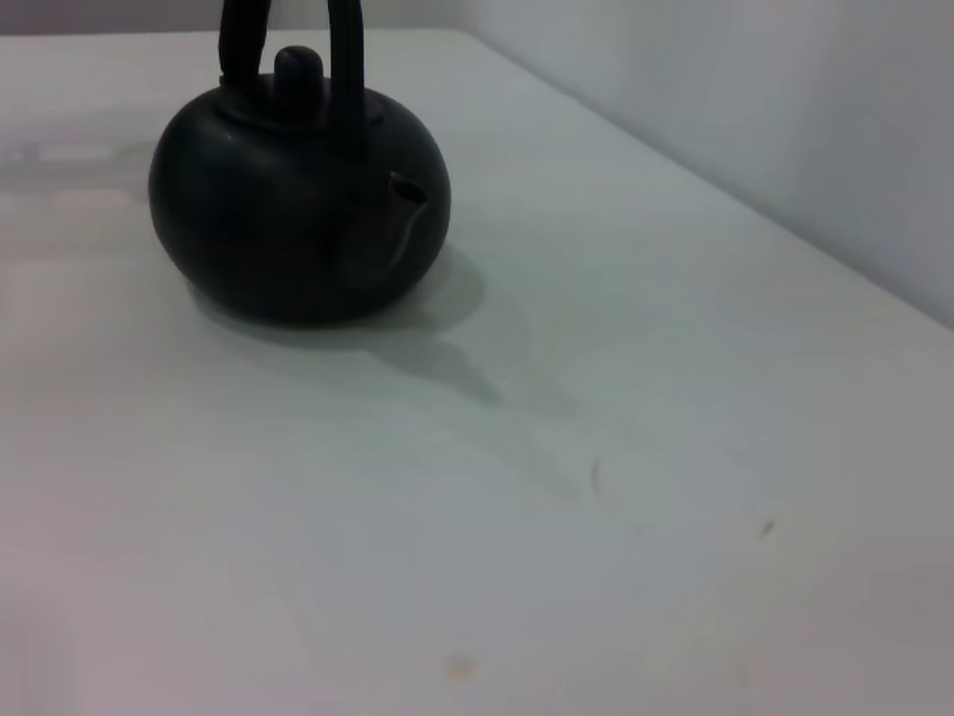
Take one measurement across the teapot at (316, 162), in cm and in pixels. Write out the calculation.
Real size ≈ 12.1 cm
Endpoints: (152, 162), (443, 162)
Size in the image = 443 − 152 = 291 px
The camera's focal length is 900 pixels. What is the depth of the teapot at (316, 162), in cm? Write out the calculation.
Depth = focal length × real size / size in the image = 900 × 12.1 / 291 = 37.4 cm
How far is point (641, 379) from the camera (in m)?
0.386
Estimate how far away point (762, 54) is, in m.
0.519
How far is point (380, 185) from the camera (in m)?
0.355
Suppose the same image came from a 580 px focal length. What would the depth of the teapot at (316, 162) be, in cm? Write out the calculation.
Depth = focal length × real size / size in the image = 580 × 12.1 / 291 = 24.1 cm
